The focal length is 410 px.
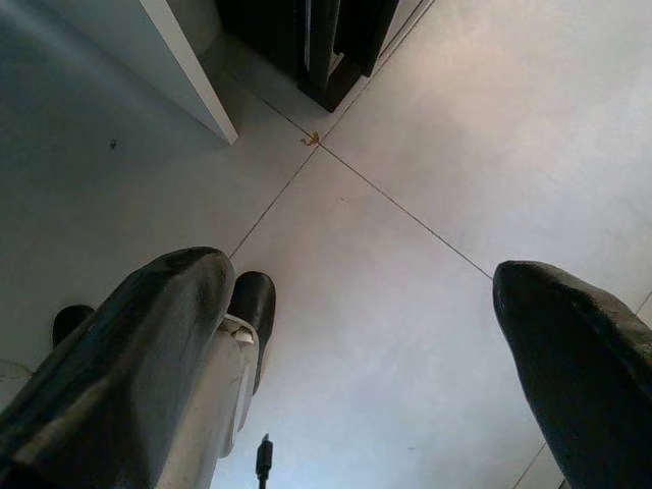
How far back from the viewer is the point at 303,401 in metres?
0.627

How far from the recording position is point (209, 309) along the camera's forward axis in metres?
0.093

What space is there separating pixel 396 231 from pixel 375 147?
0.449 feet

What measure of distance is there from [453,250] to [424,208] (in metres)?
0.080

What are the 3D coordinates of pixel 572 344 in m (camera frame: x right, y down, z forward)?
(0.043, 0.018, 0.072)

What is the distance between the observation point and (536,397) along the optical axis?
0.084 metres

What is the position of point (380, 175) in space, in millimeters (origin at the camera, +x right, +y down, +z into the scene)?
(85, -100, 646)

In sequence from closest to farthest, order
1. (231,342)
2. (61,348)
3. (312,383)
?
1. (61,348)
2. (231,342)
3. (312,383)

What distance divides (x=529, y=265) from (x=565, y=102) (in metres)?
0.705

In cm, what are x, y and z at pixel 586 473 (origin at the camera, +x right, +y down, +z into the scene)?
(4.4, 3.9, 7.0)

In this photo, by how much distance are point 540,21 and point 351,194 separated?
420mm

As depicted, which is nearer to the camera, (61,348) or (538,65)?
(61,348)

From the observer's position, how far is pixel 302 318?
2.063 feet

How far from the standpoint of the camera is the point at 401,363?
2.074ft

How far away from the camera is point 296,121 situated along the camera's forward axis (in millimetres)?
642

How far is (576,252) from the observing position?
65.3 cm

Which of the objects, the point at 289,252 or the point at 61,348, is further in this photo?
the point at 289,252

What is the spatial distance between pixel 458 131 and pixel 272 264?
1.182 ft

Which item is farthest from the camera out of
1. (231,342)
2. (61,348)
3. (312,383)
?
(312,383)

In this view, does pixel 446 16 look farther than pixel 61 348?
Yes

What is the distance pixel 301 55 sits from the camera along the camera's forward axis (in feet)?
1.797

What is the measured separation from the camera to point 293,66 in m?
0.592

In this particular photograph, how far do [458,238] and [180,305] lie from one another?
617 mm
